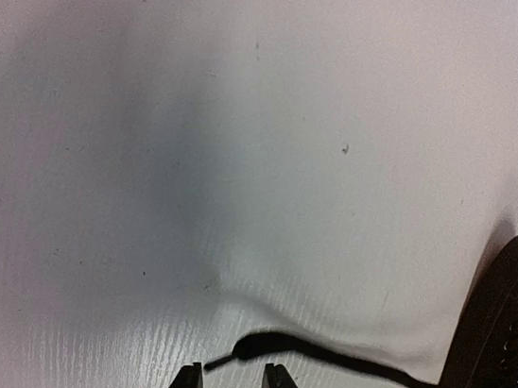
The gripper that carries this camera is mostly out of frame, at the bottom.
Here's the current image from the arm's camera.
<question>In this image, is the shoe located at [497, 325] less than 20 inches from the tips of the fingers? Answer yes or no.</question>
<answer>yes</answer>
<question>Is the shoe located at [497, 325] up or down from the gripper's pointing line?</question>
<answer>down</answer>
